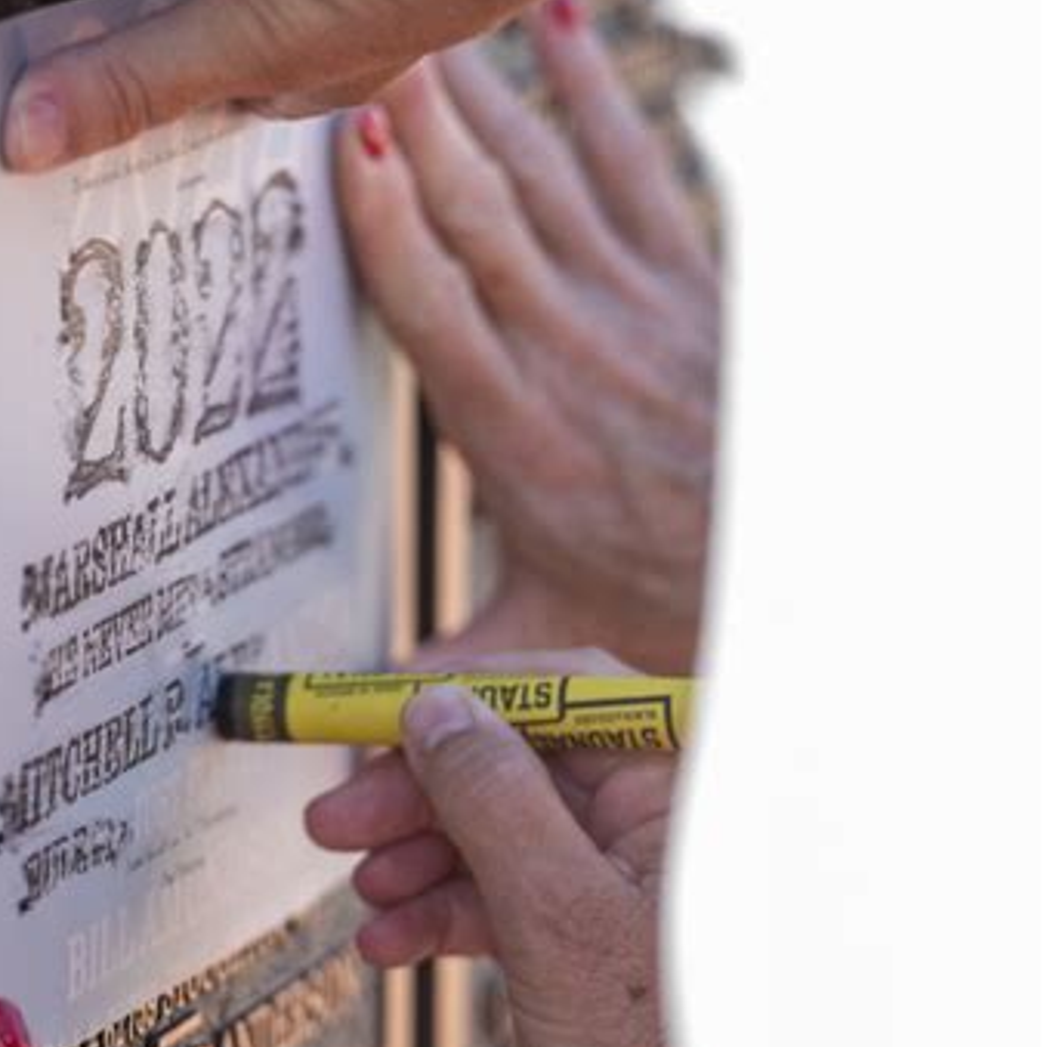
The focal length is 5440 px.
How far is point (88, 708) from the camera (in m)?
1.17
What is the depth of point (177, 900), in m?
1.23
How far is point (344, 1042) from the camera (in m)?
1.38
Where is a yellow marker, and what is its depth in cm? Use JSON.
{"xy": [504, 693], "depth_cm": 120.4}
